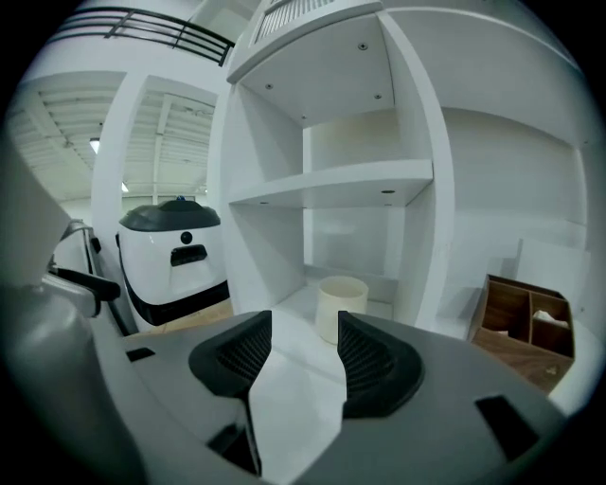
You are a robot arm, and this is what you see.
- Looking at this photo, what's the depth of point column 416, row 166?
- 8.2 centimetres
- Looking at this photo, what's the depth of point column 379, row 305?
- 30.0 centimetres
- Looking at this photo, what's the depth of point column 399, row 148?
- 29.5 centimetres
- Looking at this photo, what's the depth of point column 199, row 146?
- 201.2 centimetres
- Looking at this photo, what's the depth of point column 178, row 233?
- 47.1 centimetres
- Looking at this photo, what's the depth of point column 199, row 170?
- 292.5 centimetres
